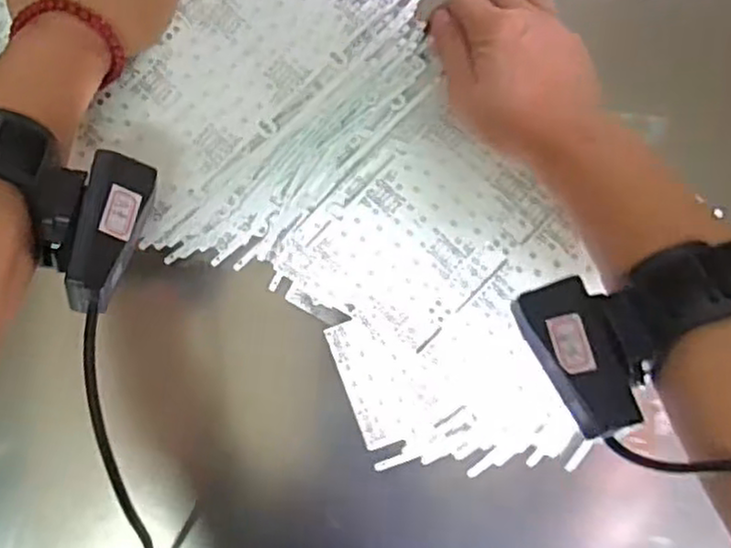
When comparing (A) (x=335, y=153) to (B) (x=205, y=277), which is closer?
(A) (x=335, y=153)

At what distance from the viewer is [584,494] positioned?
22.98 inches

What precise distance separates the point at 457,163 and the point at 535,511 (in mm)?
317

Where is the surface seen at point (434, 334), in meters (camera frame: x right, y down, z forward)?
(0.036, 0.033, 0.408)

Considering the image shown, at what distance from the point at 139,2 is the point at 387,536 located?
46.4 cm

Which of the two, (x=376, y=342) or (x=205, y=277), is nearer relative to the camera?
(x=376, y=342)

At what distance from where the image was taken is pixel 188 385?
0.596 metres

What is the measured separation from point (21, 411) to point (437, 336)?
270 millimetres

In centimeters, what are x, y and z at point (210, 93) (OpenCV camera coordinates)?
(-8.3, -9.7, 36.6)

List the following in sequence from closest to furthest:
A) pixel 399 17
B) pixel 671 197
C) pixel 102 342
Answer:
pixel 671 197 < pixel 399 17 < pixel 102 342

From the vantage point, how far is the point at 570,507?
0.586m

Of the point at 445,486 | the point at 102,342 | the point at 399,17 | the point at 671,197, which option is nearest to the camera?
the point at 671,197

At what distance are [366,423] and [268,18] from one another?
230mm

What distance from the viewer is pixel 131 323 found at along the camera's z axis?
55.9 cm

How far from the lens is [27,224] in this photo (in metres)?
0.275

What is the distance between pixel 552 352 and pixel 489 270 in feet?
0.268

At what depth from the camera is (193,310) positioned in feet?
1.936

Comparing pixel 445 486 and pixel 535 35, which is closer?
pixel 535 35

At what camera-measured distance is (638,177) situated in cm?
34.5

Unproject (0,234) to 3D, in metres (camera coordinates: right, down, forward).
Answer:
(-0.142, -0.015, 0.260)

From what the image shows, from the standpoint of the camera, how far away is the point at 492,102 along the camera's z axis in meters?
0.366

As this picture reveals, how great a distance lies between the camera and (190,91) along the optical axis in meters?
0.367

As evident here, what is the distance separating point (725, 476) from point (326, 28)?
0.883 feet
